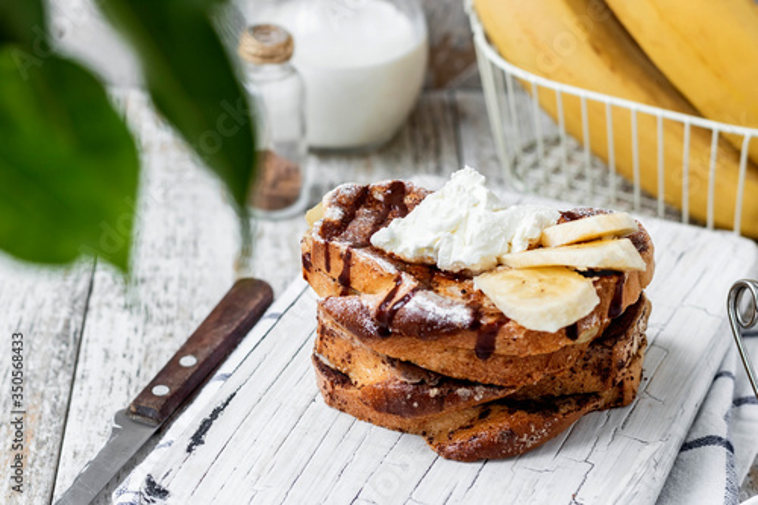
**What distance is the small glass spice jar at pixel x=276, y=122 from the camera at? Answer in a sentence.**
The camera sees the small glass spice jar at pixel x=276, y=122 at a depth of 66.9 cm.

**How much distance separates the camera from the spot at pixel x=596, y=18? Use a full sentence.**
The distance between the camera and the spot at pixel x=596, y=18 comes out to 61.5 cm.

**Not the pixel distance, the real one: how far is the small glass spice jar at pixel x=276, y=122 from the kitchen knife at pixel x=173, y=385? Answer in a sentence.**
A straight line from the small glass spice jar at pixel x=276, y=122 to the kitchen knife at pixel x=173, y=385 would be 17.7 cm long.

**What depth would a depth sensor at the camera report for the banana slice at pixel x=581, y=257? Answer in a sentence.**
From where the picture was taken, the banana slice at pixel x=581, y=257 is about 46.8 cm away.

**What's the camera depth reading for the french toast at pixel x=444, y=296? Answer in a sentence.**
The camera is separated from the french toast at pixel x=444, y=296 by 46.8 cm.

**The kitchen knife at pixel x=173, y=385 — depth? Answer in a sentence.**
Relative to the camera, the kitchen knife at pixel x=173, y=385 sits at a depth of 53.2 cm.

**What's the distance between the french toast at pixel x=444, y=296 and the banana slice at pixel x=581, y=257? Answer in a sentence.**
The distance separating the french toast at pixel x=444, y=296 and the banana slice at pixel x=581, y=257 is roughly 4.6 cm.

